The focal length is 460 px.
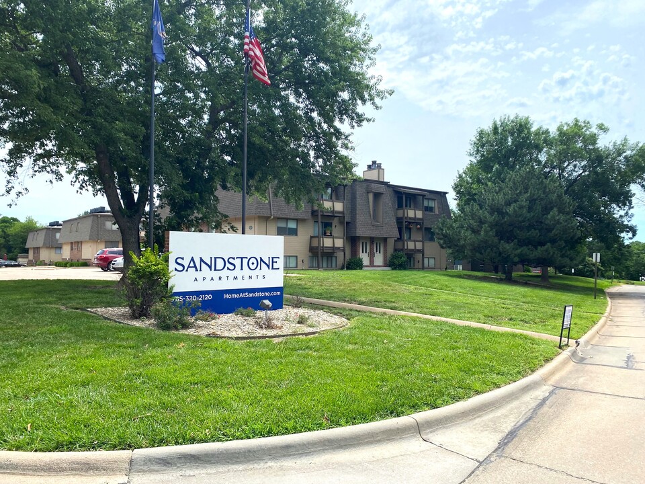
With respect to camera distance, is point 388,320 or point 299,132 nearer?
point 388,320

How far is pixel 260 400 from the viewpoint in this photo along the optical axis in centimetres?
508

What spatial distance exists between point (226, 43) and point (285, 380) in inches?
545

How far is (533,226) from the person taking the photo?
31453mm

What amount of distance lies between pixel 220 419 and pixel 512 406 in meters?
3.84

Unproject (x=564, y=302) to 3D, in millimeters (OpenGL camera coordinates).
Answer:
(11006, -2740, -21062)

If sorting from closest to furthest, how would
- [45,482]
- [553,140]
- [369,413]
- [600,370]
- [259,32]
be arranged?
1. [45,482]
2. [369,413]
3. [600,370]
4. [259,32]
5. [553,140]

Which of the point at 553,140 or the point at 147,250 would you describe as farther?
the point at 553,140

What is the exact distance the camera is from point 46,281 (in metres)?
18.4

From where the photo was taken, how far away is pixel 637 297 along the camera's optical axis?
32125 mm

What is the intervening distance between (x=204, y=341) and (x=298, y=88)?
41.8 ft

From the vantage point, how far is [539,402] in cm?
630

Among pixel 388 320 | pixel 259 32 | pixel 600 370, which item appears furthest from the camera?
pixel 259 32

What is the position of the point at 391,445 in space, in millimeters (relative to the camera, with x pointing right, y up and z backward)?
(690, -2037, -4633)

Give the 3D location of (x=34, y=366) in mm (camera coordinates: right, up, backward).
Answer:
(-3705, -1595, -5949)

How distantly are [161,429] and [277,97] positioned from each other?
1465 centimetres

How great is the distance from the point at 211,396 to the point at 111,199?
39.3 feet

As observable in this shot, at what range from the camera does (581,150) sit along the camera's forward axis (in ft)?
115

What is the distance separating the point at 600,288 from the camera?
4044 centimetres

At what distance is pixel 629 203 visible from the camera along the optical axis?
36562 millimetres

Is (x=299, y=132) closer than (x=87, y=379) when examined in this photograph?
No

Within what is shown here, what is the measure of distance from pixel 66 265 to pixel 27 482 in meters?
51.9

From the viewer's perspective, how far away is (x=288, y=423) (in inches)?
180
